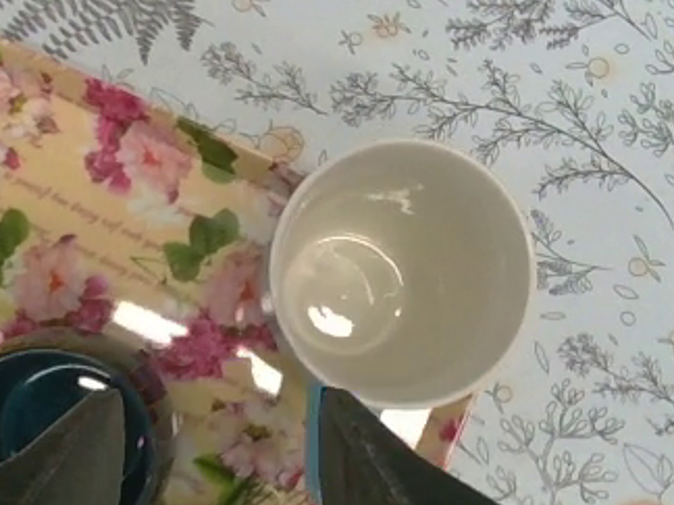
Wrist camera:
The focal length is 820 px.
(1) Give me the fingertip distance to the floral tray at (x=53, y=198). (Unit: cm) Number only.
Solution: 22.1
